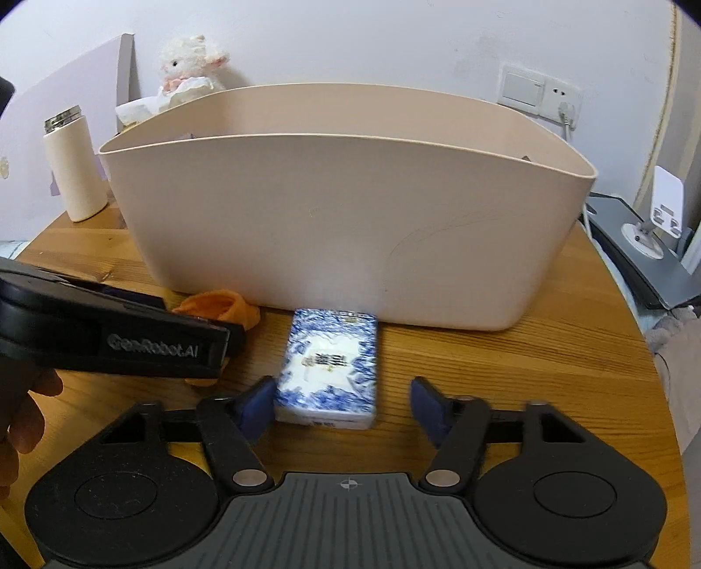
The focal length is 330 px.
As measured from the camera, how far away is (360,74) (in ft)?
1.615

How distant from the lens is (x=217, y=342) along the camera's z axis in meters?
0.127

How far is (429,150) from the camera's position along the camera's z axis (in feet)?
0.360

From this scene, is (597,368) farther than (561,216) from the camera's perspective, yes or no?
Yes

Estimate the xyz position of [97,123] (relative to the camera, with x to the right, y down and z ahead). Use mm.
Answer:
(-598, -434, 503)

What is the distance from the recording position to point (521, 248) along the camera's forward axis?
5.50 inches

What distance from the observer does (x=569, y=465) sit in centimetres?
5.3

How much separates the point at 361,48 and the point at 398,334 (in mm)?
547

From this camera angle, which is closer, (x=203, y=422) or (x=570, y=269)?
(x=203, y=422)

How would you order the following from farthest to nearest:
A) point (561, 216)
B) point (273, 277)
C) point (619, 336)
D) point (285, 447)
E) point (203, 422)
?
1. point (619, 336)
2. point (273, 277)
3. point (285, 447)
4. point (561, 216)
5. point (203, 422)

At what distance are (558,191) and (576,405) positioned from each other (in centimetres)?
13.1

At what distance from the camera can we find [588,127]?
45.1 centimetres

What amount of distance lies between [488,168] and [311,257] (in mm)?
92

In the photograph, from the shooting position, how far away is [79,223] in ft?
1.033

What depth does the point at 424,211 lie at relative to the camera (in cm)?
13.1

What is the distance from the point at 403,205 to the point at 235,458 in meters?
0.111

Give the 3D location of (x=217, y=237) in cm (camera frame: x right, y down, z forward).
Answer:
(-6.9, -3.6, 15.9)

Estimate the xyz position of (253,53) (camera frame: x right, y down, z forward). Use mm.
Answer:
(-191, -497, 477)

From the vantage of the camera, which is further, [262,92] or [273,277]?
[262,92]

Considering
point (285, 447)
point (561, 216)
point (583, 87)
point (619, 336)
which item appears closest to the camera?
point (561, 216)

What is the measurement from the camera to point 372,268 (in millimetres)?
159

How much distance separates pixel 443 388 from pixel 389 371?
1.27 inches

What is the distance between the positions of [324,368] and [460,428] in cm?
7.9
